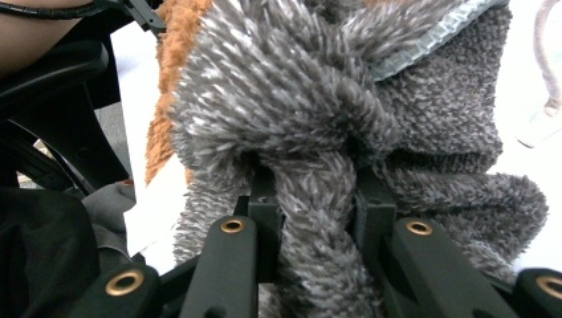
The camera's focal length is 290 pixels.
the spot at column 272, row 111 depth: 72 mm
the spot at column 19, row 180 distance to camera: 1242 mm
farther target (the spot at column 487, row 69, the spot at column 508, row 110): the spot at column 508, row 110
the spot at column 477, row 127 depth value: 87 mm
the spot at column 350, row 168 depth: 82 mm
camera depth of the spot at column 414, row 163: 95 mm
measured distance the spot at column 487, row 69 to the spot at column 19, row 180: 1669 mm
